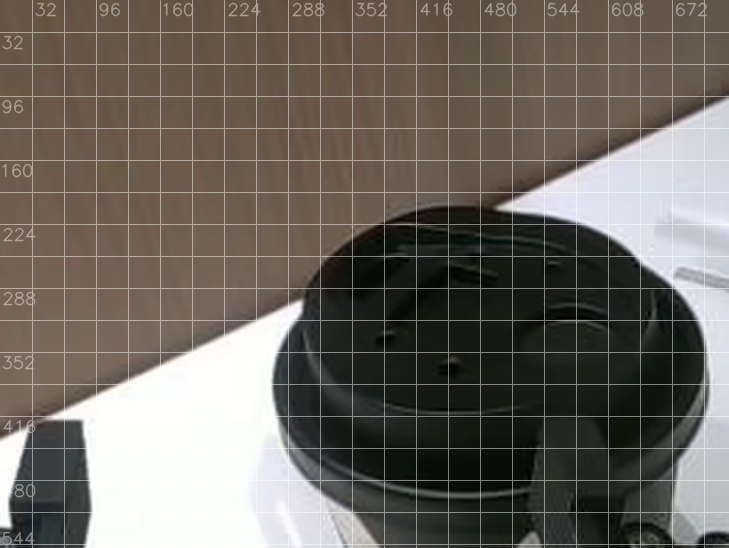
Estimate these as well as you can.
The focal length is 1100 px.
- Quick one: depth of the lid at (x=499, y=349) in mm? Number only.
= 203
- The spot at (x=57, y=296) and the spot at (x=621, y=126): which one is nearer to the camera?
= spot at (x=57, y=296)
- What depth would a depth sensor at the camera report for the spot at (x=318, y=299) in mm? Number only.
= 222
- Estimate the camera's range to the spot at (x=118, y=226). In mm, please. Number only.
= 376
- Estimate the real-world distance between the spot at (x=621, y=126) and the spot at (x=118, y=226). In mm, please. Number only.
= 220
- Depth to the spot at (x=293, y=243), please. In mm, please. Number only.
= 418
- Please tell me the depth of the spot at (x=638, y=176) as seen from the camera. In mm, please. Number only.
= 476
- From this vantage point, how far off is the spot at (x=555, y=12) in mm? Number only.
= 418
